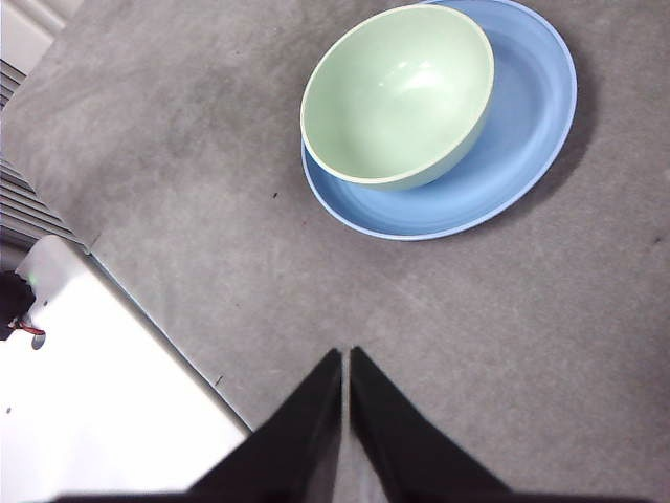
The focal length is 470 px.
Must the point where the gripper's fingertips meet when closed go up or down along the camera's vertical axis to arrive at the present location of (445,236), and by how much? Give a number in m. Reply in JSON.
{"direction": "up", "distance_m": 0.039}

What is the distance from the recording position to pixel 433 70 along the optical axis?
36.2cm

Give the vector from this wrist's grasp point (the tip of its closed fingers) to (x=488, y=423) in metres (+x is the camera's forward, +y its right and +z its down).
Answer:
(0.160, 0.086, 0.074)

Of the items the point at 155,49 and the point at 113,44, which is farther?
the point at 113,44

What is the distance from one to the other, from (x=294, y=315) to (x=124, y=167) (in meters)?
0.283

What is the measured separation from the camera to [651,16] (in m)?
0.325

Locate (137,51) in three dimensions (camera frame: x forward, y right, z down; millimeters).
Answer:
(571, -247, -238)

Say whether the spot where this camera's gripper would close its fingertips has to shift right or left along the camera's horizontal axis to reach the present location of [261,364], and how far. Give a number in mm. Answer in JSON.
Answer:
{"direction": "left", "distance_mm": 64}

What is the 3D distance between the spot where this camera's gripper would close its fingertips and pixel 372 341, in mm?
212

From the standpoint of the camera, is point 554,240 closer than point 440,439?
No

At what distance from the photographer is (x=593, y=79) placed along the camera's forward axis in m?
0.328

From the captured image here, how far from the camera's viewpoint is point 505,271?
1.010 ft

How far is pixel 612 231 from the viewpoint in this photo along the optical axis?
28.9cm

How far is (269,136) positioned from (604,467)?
1.164 ft

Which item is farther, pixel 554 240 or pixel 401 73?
pixel 401 73

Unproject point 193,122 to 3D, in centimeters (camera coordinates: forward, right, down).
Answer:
(48.7, -15.4, -13.2)

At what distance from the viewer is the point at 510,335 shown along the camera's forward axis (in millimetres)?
294

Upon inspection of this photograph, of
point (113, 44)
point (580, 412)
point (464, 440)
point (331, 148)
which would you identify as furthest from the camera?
point (113, 44)

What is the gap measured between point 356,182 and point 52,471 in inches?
14.47

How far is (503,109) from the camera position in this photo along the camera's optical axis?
34.6 cm

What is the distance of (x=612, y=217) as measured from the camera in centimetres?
29.2

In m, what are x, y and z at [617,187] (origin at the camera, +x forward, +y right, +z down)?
(0.297, 0.171, -0.039)

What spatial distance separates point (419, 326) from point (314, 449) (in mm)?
249

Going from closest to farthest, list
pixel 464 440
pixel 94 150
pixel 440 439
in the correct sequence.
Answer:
pixel 440 439 → pixel 464 440 → pixel 94 150

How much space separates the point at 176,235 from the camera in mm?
444

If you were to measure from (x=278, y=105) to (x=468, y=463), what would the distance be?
0.417 metres

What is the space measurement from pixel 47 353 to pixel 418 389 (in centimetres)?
37.2
